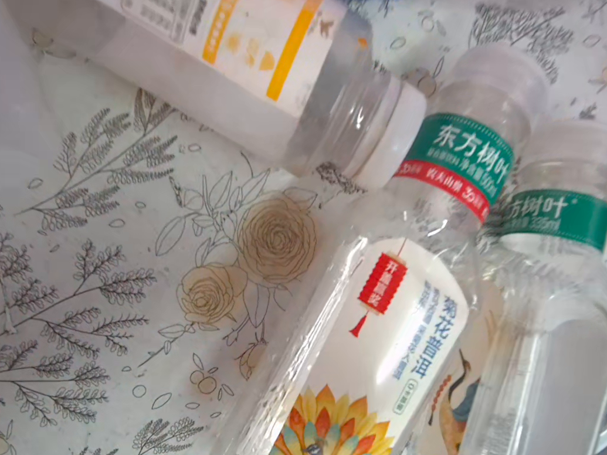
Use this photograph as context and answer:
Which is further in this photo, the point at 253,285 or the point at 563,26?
the point at 563,26

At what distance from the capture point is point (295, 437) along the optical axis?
0.126m

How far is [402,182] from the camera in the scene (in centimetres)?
15.6

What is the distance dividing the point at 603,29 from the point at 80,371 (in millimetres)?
298

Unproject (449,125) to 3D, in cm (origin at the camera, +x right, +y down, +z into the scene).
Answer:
(5.5, -3.5, 15.6)

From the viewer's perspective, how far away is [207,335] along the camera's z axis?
18.6cm

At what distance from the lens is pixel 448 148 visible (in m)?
0.153

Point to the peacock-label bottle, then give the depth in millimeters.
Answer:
(324, 412), 127 millimeters

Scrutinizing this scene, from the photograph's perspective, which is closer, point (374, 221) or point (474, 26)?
point (374, 221)

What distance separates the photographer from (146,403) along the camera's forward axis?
182 millimetres

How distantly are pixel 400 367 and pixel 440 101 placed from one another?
0.324 feet

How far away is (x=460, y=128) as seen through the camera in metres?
0.154

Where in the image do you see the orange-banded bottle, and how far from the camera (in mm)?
(221, 28), 134 mm

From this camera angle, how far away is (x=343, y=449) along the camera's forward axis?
126 millimetres

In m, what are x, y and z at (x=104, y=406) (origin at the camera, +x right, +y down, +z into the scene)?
(-0.096, 0.080, 0.179)

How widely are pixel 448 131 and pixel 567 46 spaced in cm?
10.6

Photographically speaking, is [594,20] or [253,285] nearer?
[253,285]

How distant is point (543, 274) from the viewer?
0.159m

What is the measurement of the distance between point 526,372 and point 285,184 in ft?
0.416
